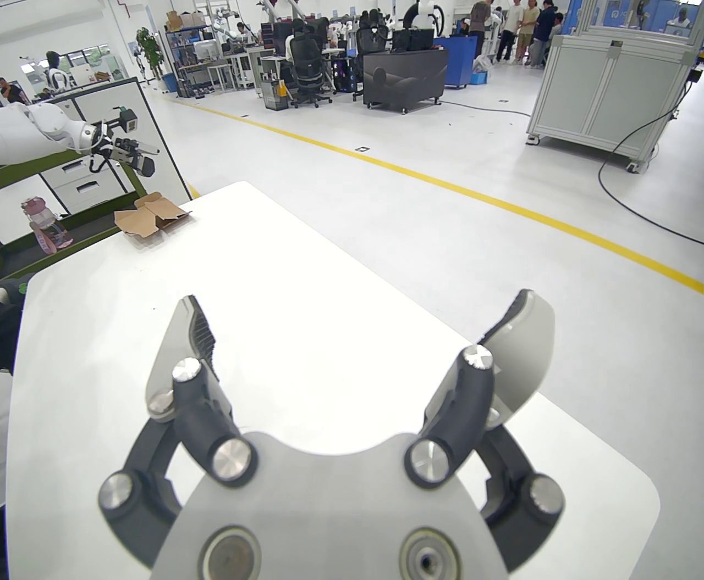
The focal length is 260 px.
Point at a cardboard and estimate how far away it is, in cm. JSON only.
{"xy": [155, 212], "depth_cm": 61.3}
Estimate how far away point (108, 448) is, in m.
0.298
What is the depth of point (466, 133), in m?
2.610
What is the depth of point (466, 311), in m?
1.147
